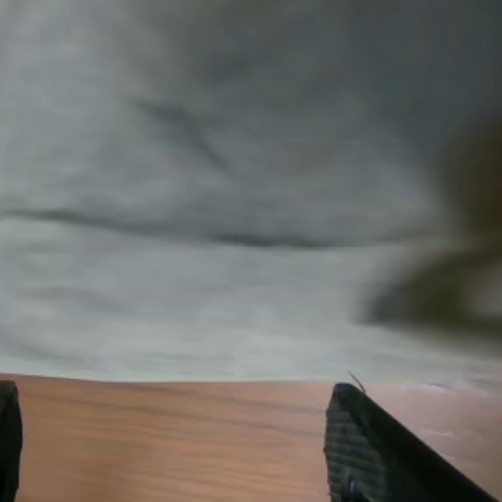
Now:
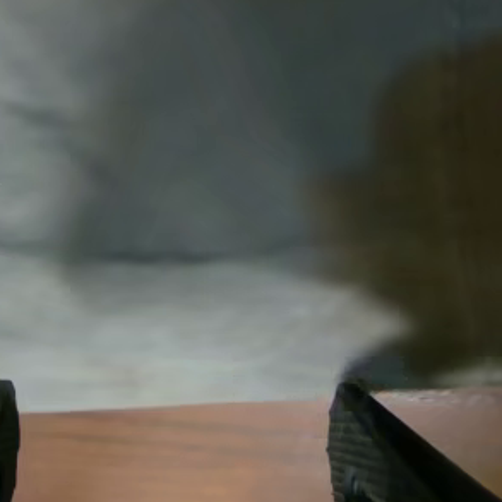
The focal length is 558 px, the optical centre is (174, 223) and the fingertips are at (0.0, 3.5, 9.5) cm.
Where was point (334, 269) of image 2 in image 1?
[446, 258]
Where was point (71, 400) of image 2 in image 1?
[158, 370]
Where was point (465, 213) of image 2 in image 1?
out of view
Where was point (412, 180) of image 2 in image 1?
out of view
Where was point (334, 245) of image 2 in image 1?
[449, 235]
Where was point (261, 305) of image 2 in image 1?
[365, 290]
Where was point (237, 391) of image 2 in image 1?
[327, 368]
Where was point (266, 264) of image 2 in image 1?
[376, 251]
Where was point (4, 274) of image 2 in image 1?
[111, 252]
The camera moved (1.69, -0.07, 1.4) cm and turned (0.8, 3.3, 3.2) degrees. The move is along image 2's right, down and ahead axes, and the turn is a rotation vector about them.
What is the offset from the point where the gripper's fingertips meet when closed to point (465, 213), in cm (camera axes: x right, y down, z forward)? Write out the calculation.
Same point in image 1: out of view, so can't triangulate
Depth by eye ~ 9.4 cm
Right of the camera = (x - centre x) * depth / focal length = (465 - 174) * 9.4 / 558 = 4.9 cm
Down from the camera = (y - centre y) * depth / focal length = (213 - 223) * 9.4 / 558 = -0.2 cm
Offset = (right, down, depth) - fingertips = (4.9, -0.2, 9.4) - (0.0, 3.5, 9.5) = (4.9, -3.7, -0.1) cm
Between the fingers? no
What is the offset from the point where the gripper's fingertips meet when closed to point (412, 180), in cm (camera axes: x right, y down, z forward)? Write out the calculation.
Same point in image 1: out of view, so can't triangulate
Depth by eye ~ 9.5 cm
Right of the camera = (x - centre x) * depth / focal length = (412 - 174) * 9.5 / 558 = 4.1 cm
Down from the camera = (y - centre y) * depth / focal length = (180 - 223) * 9.5 / 558 = -0.7 cm
Offset = (right, down, depth) - fingertips = (4.1, -0.7, 9.5) - (0.0, 3.5, 9.5) = (4.1, -4.2, 0.0) cm
Between the fingers? no
